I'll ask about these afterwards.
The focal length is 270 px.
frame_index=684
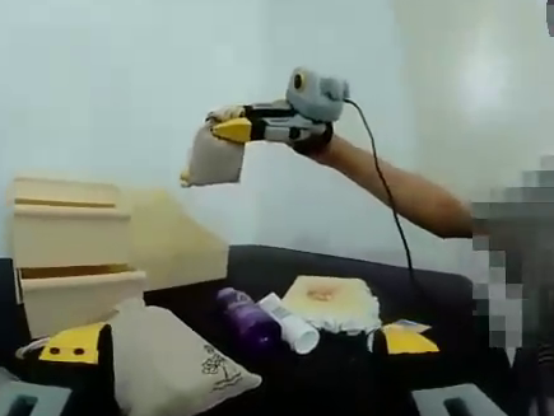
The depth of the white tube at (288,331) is 23.5 centimetres.
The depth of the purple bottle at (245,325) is 23.1 centimetres.
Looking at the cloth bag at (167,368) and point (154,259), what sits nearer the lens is the cloth bag at (167,368).
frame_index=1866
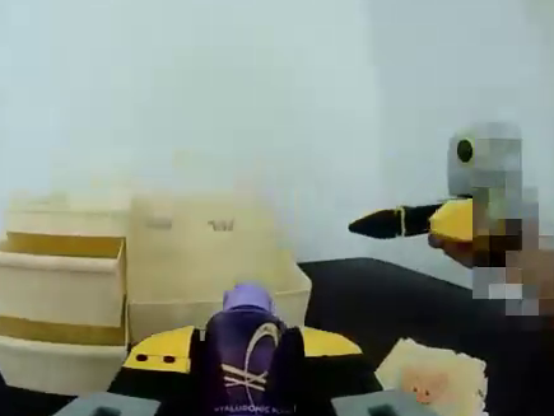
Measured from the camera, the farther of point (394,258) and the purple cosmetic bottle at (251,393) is point (394,258).
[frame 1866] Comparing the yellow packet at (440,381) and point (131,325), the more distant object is point (131,325).
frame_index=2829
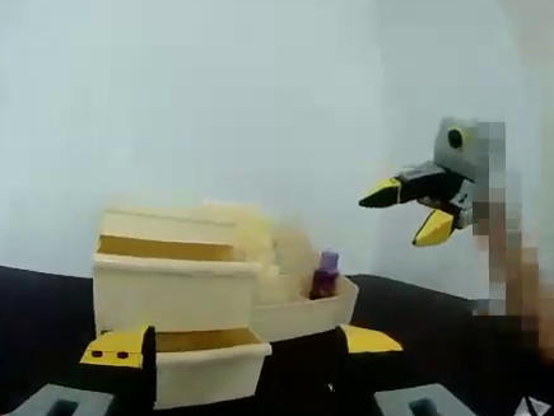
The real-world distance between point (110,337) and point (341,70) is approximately 76.6 centimetres.
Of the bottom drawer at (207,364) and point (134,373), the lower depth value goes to point (134,373).
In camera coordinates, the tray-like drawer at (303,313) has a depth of 32.2 centimetres.
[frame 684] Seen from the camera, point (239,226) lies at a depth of 84.6 centimetres.
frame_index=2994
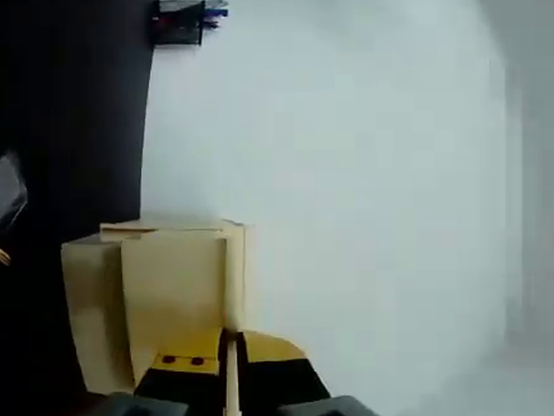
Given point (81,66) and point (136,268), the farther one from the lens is point (81,66).
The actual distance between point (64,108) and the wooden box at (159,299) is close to 13.7 centimetres.
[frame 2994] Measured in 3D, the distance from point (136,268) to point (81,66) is 15.8 centimetres.
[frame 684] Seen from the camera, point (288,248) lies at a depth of 86.1 centimetres.
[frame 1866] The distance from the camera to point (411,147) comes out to 58.5 centimetres.
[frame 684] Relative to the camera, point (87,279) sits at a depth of 18.9 centimetres.
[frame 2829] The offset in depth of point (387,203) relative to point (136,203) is -13.2 centimetres.
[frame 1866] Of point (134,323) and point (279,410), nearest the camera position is point (279,410).
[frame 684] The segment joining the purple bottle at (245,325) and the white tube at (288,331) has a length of 4.1 centimetres.
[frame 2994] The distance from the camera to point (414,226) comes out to 64.6 centimetres.
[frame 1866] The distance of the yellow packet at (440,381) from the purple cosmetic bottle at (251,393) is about 21.1 centimetres.
